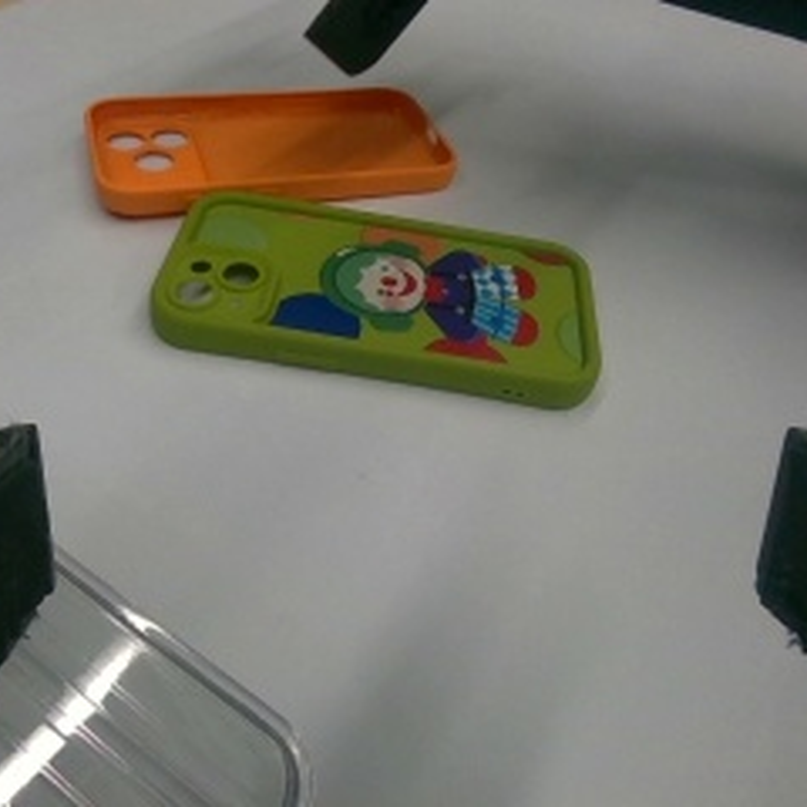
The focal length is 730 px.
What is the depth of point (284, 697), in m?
0.173
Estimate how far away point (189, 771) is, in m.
0.160
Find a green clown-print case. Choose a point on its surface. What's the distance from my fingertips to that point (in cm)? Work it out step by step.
Where the fingertips would meet: at (401, 451), depth ~ 11.4 cm
Green clown-print case: at (321, 287), depth ~ 25.2 cm
Ahead = object depth - fingertip depth = 25.2 - 11.4 = 13.8 cm
Right of the fingertips ~ -1.6 cm
Down from the fingertips ~ -4.8 cm
Distance = sqrt(ahead**2 + right**2 + down**2) = sqrt(13.8**2 + (-1.6)**2 + (-4.8)**2) = 14.7 cm
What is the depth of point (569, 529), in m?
0.211
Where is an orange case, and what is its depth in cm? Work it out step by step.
Pixel: (327, 142)
Opposite edges: (96, 158), (442, 141)
Size in pixels = sqrt((442 - 96)**2 + (158 - 141)**2) = 346 px
Actual size ~ 15.3 cm
Distance = focal length * actual size / size in pixels = 730 * 15.3 / 346 = 32.3 cm
